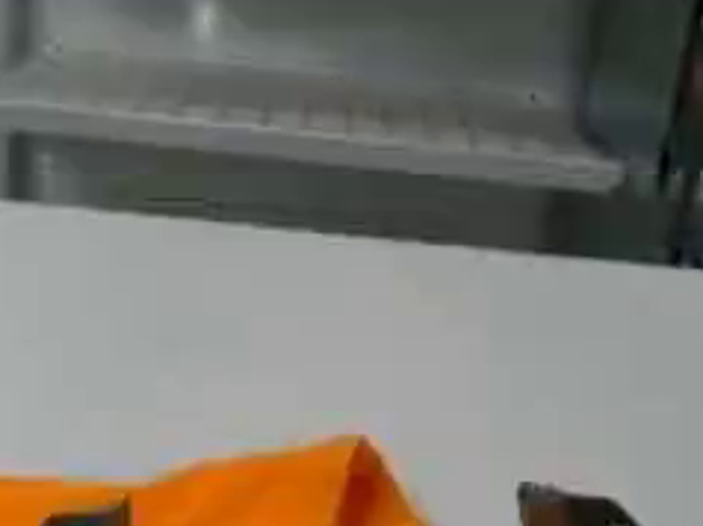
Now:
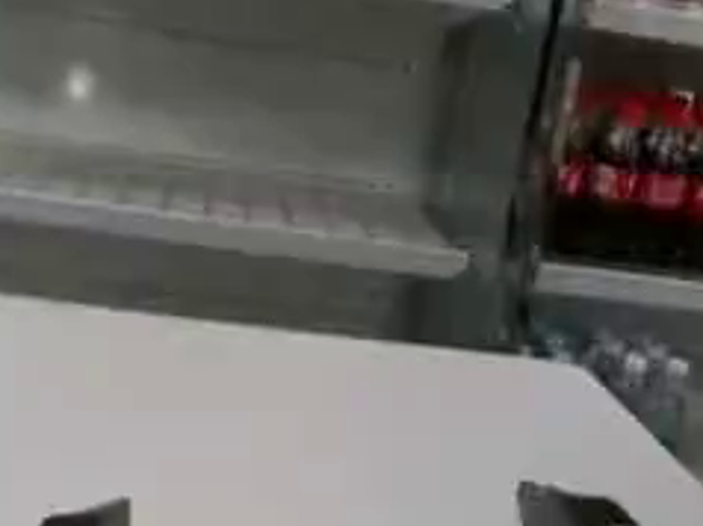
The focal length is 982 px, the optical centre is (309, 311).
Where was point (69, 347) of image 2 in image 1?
[221, 269]
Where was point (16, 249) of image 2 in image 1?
[160, 176]
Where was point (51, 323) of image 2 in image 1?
[202, 245]
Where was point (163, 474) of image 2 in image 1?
[323, 396]
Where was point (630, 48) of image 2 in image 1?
out of view
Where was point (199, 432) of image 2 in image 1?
[357, 354]
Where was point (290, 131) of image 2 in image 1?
[432, 44]
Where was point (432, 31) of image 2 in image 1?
out of view
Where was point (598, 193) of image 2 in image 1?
out of view
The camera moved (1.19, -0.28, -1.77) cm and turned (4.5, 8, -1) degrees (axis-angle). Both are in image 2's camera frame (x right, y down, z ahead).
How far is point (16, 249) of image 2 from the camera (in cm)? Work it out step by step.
In image 1: (160, 176)
Lens distortion: small
With the camera's turn undone = (160, 176) rotated by (-4.5, -8, 1) degrees = (19, 247)
Shift in x = 19 − 16 = 3 px, too small to triangulate
Estimated depth ≈ 165.0 cm
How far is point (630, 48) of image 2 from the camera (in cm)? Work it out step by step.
In image 1: out of view, so can't triangulate
Estimated depth ≈ 159.7 cm
